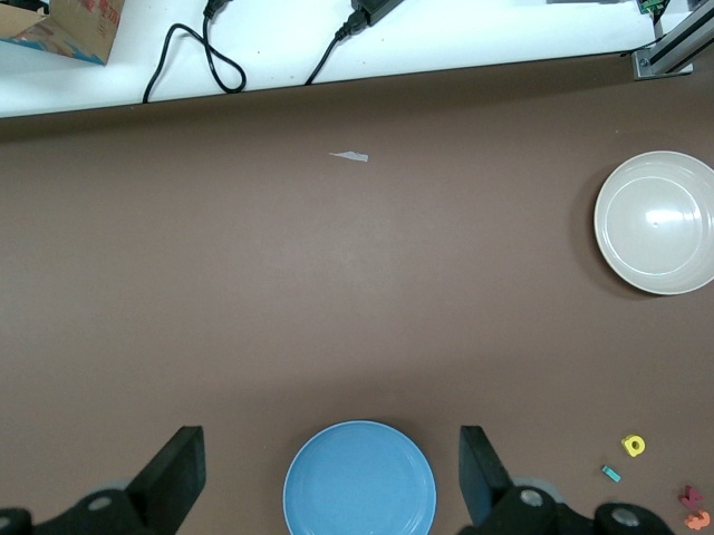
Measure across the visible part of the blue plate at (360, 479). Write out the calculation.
Physical span ≈ 19.0 cm
Opposite edges: (287, 477), (433, 477)
Span in pixels = 433 - 287 = 146 px
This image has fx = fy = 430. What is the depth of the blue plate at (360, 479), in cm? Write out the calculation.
Distance from the camera = focal length · physical span / span in pixels = 430 · 19.0 / 146 = 56.0 cm
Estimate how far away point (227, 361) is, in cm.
58.5
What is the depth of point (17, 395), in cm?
57.9
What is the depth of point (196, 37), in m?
0.608
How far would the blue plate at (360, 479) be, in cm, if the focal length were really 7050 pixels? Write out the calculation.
Distance from the camera = focal length · physical span / span in pixels = 7050 · 19.0 / 146 = 917.5 cm
